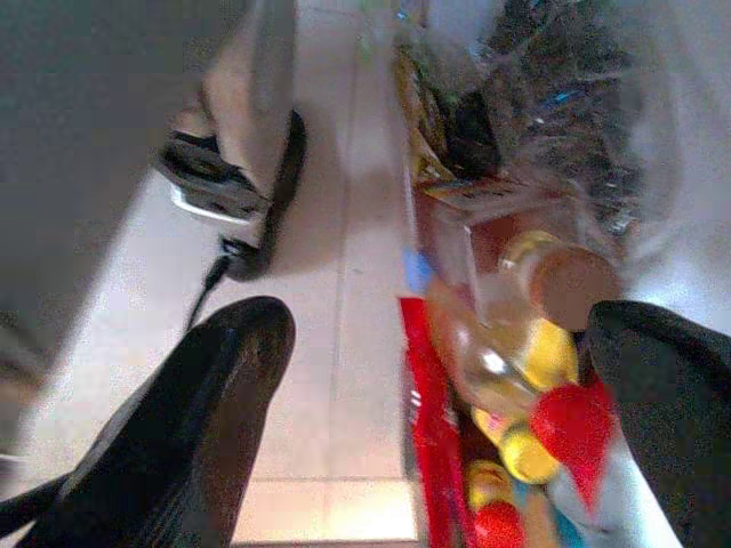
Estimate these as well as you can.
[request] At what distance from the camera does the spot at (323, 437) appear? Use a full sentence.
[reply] Looking through the camera, the spot at (323, 437) is about 694 millimeters away.
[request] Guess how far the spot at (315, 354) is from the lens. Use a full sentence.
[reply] From the lens, the spot at (315, 354) is about 650 millimeters away.
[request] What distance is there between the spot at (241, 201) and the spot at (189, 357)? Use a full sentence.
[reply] The actual distance between the spot at (241, 201) and the spot at (189, 357) is close to 269 millimeters.
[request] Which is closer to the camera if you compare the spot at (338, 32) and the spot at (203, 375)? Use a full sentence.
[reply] Of the spot at (203, 375) and the spot at (338, 32), the one nearer the lens is the spot at (203, 375).
